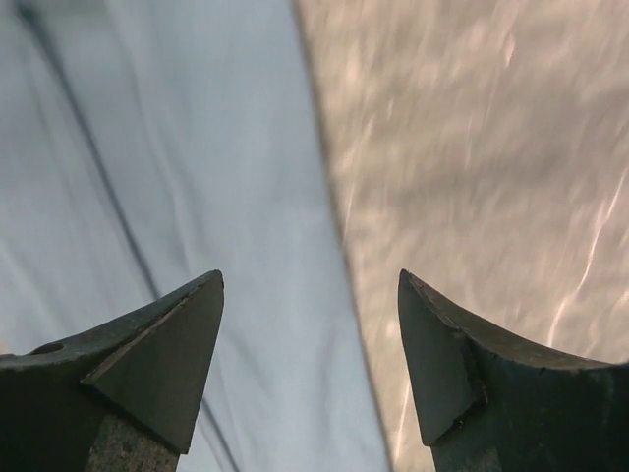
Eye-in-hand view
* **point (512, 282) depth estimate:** 249 millimeters
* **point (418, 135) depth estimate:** 229 millimeters
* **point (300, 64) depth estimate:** 223 millimeters
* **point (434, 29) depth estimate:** 213 millimeters
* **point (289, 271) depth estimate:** 257 millimeters
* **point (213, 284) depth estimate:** 137 millimeters
